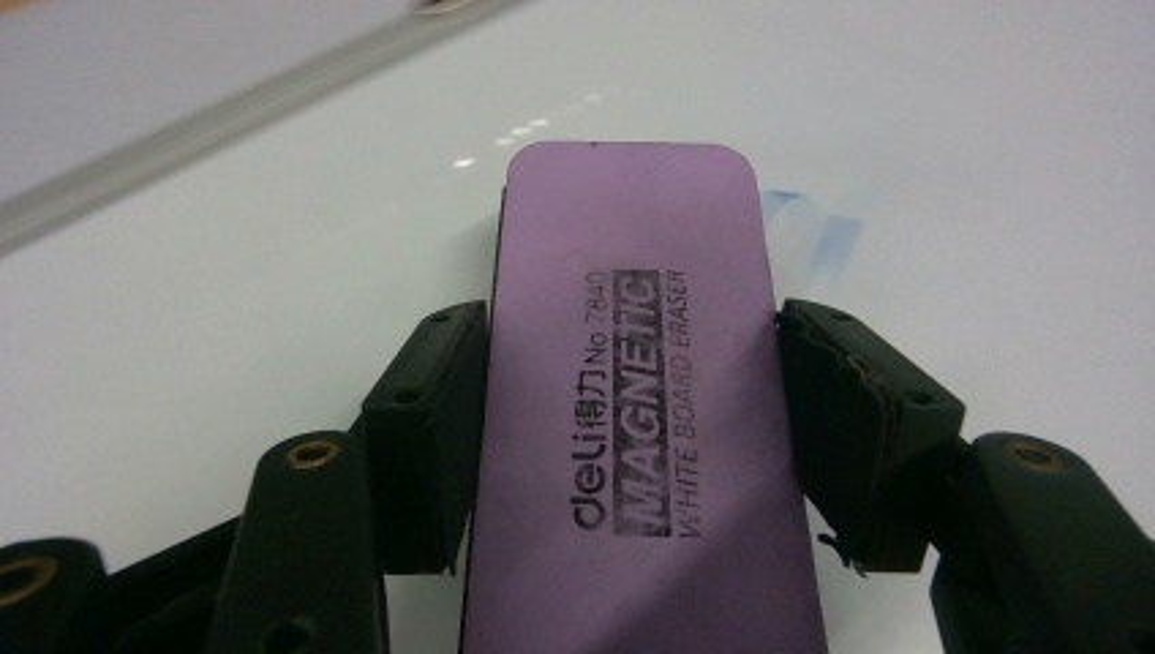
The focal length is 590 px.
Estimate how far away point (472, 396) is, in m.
0.082
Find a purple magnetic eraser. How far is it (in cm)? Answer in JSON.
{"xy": [638, 554], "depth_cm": 7.5}
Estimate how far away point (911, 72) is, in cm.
16.7
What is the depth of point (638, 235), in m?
0.096
